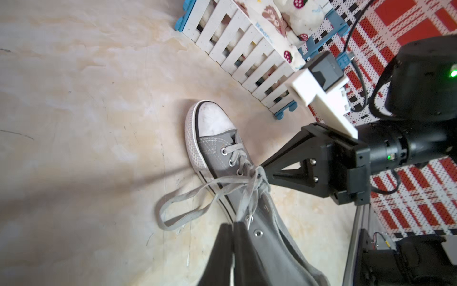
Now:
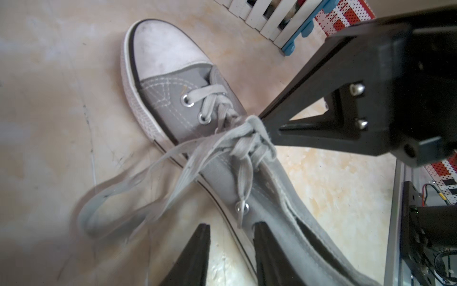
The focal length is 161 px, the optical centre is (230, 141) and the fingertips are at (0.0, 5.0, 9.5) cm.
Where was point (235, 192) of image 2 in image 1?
[247, 209]
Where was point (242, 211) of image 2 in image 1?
[249, 221]
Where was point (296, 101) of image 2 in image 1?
[283, 161]
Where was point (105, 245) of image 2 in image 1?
[168, 231]
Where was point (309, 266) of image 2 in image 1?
[285, 259]
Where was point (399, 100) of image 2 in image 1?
[331, 172]
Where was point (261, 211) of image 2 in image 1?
[260, 222]
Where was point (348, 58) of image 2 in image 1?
[308, 149]
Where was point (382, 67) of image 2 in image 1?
[323, 154]
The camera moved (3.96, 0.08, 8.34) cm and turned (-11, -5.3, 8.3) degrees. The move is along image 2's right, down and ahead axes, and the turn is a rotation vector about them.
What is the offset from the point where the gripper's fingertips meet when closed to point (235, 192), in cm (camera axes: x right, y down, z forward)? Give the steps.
Match in image 1: (247, 209)
Lens distortion: small
Corrected for the turn = (247, 209) rotated by (11, 5.3, -8.3) degrees = (268, 172)
Parallax in x = 268 - 235 = 33 px
Pixels from centre = 268 - 230 = 38 px
Depth = (focal length · move right - pixels from centre · move ahead) / parallax = (161 · 3.96 - 38 · 8.34) / 33 = (637.56 - 316.92) / 33 = 320.64 / 33 = 9.7 cm
Right of the camera ≈ 0.3 cm
Down from the camera ≈ 2.9 cm
From the fingertips = (right, down, depth) - fingertips = (0.3, 2.9, 9.7) - (0.0, 5.0, 9.5) = (0.3, -2.1, 0.2) cm
If I closed now, would that point be between the fingertips? no
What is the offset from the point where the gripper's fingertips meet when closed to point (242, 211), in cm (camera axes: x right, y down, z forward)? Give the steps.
Match in image 1: (249, 221)
Lens distortion: small
Corrected for the turn = (249, 221) rotated by (11, 5.3, -8.3) degrees = (271, 182)
Parallax in x = 271 - 242 = 29 px
Pixels from centre = 271 - 230 = 41 px
Depth = (focal length · move right - pixels from centre · move ahead) / parallax = (161 · 3.96 - 41 · 8.34) / 29 = (637.56 - 341.94) / 29 = 295.62 / 29 = 10.2 cm
Right of the camera ≈ 0.7 cm
Down from the camera ≈ 4.2 cm
From the fingertips = (right, down, depth) - fingertips = (0.7, 4.2, 10.2) - (0.0, 5.0, 9.5) = (0.7, -0.8, 0.7) cm
If I closed now, would that point be between the fingertips? maybe
